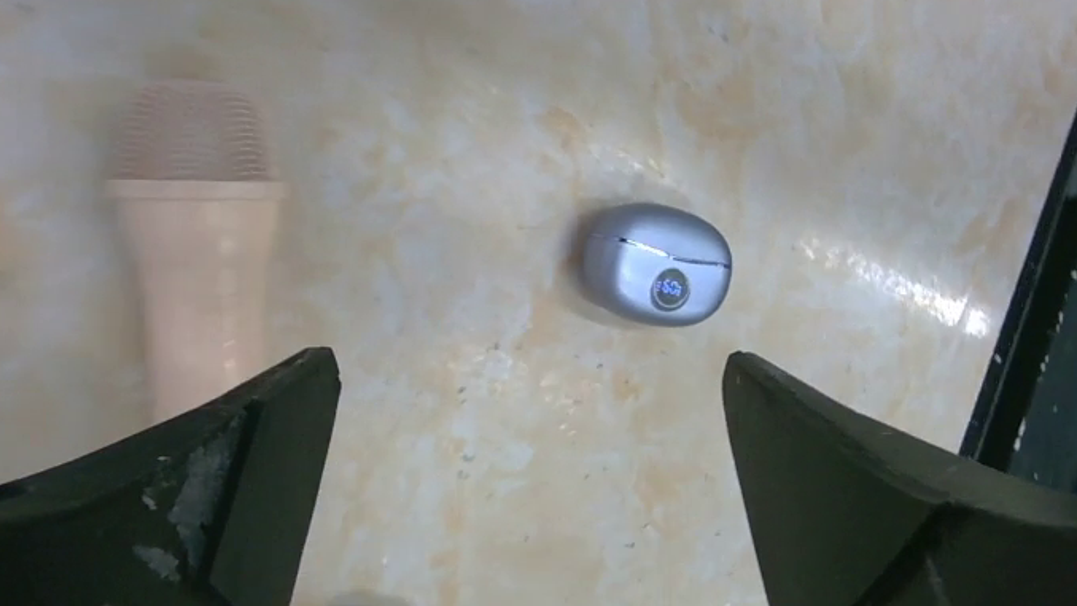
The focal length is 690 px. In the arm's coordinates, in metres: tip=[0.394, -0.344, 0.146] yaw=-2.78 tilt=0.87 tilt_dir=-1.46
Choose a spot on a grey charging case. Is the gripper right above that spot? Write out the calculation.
Grey charging case: at (656, 269)
Where the gripper would land: (435, 320)
Offset right in the picture ≈ 0.081 m
Offset up in the picture ≈ 0.021 m
Picture right, in the arm's axes = (cos(yaw), sin(yaw)) = (cos(-2.78), sin(-2.78)) = (-0.935, -0.354)
Picture up, in the arm's axes = (-sin(yaw), cos(yaw)) = (0.354, -0.935)
Move = offset right × picture right + offset up × picture up = 0.081 × (-0.935, -0.354) + 0.021 × (0.354, -0.935) = (-0.068, -0.048) m
Target = tip + move = (0.394, -0.344) + (-0.068, -0.048) = (0.326, -0.392) m
Length of the move = √((-0.068)² + (-0.048)²) = 0.083 m
Lined up (within 0.02 m)? 0.083 ≥ 0.02, so no
